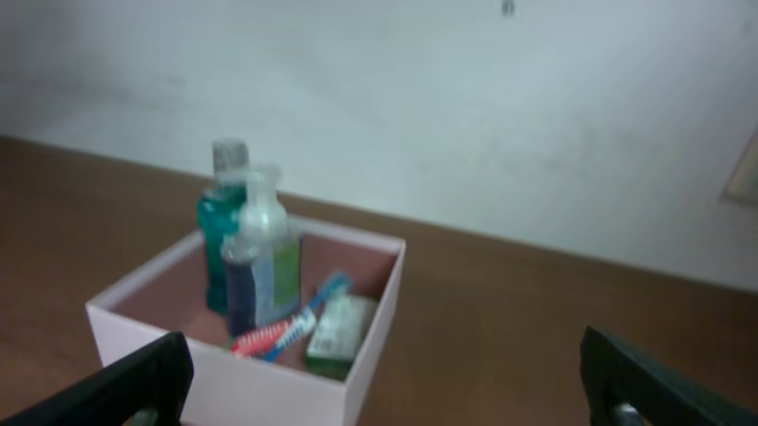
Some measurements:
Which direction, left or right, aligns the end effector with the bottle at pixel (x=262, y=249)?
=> Left
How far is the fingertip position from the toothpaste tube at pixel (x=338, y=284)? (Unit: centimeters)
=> About 31.9cm
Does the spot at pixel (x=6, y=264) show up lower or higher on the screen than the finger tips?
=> Higher
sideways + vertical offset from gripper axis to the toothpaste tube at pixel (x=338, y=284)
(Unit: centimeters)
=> Left: 4.2cm, down: 16.9cm
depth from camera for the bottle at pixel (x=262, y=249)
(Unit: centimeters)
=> About 34.0cm
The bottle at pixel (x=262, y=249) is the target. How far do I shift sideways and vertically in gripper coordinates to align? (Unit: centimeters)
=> Left: 10.2cm, down: 10.0cm
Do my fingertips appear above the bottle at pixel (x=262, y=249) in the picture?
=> No
